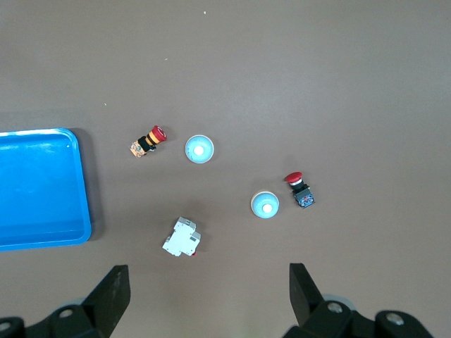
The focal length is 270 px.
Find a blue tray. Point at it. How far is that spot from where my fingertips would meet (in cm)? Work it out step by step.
Where the fingertips would meet: at (209, 269), depth ≈ 16.4 cm
Blue tray: at (44, 213), depth ≈ 63.1 cm
Ahead = object depth − fingertip depth = 63.1 − 16.4 = 46.7 cm
Right of the fingertips ≈ -41.5 cm
Down from the fingertips ≈ 4.1 cm
Straight-line distance = √(ahead² + right² + down²) = √(46.7² + (-41.5)² + 4.1²) = 62.6 cm
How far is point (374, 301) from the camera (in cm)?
68.5
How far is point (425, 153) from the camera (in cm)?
63.4
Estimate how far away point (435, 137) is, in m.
0.629
